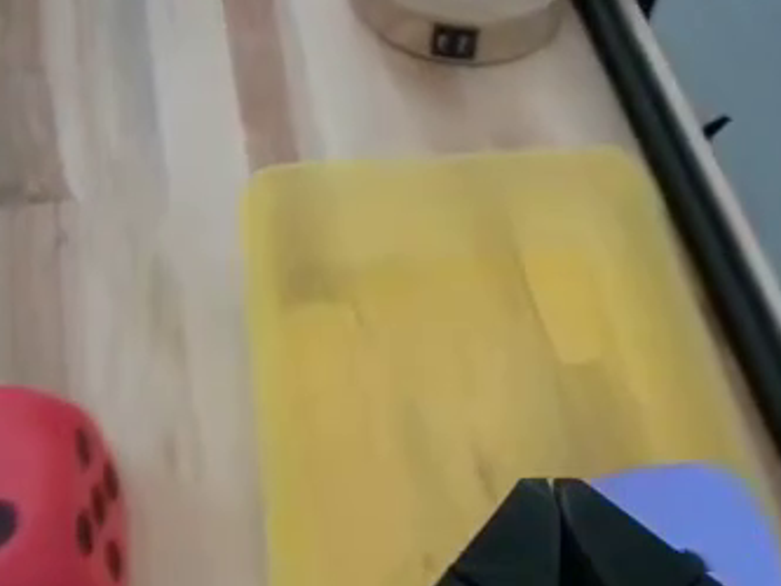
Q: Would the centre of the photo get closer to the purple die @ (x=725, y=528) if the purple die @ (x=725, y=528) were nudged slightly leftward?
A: Yes
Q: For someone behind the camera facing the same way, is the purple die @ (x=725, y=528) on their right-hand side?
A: Yes
